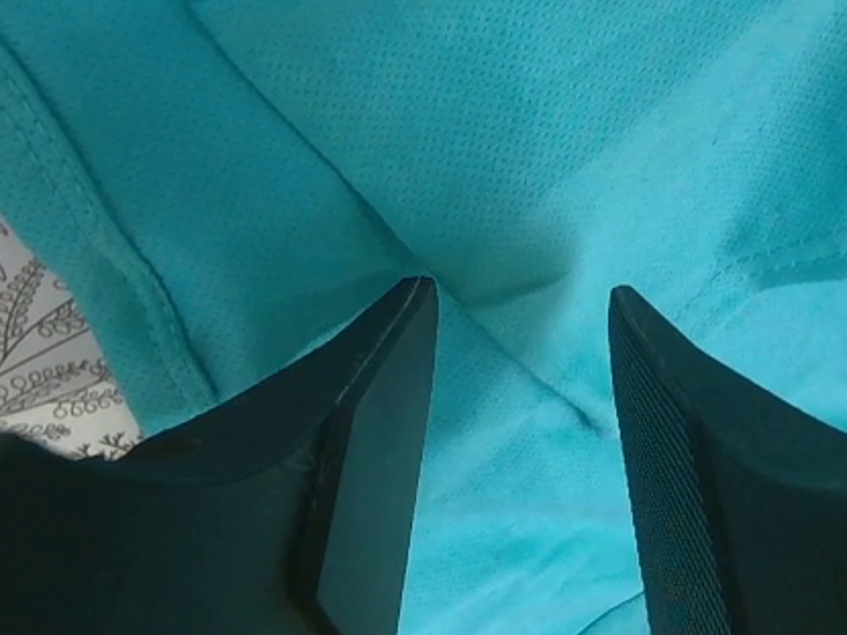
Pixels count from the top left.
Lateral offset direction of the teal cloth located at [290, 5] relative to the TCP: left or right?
left
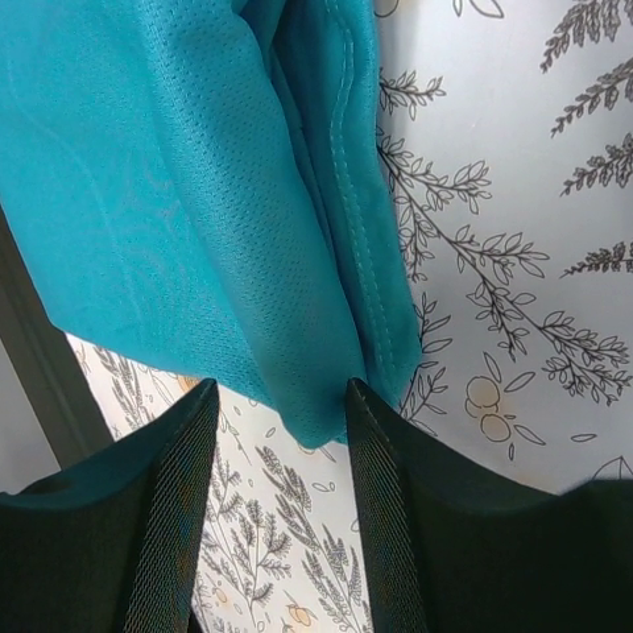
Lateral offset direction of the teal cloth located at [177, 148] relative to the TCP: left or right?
left
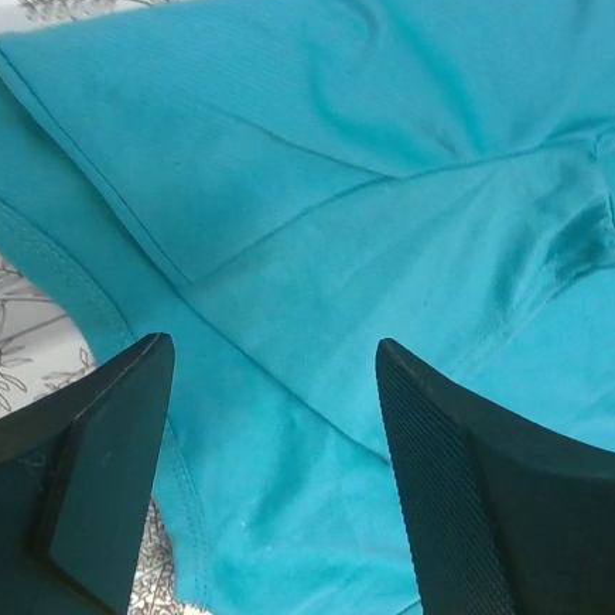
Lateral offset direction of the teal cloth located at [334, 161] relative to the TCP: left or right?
right
